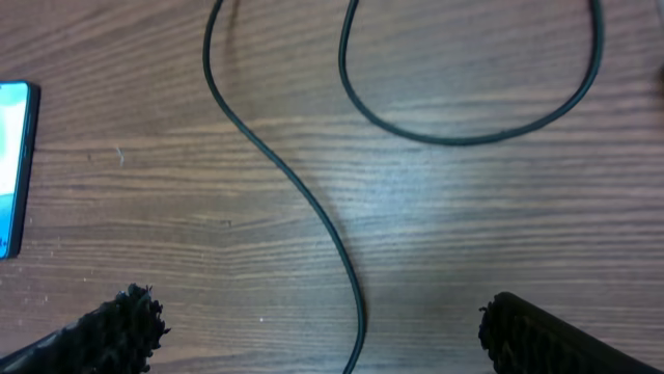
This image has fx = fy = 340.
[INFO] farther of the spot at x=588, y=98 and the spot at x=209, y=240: spot at x=209, y=240
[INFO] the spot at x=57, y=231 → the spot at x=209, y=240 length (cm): 14.7
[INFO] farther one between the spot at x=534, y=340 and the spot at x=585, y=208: spot at x=585, y=208
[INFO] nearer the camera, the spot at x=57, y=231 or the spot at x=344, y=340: spot at x=344, y=340
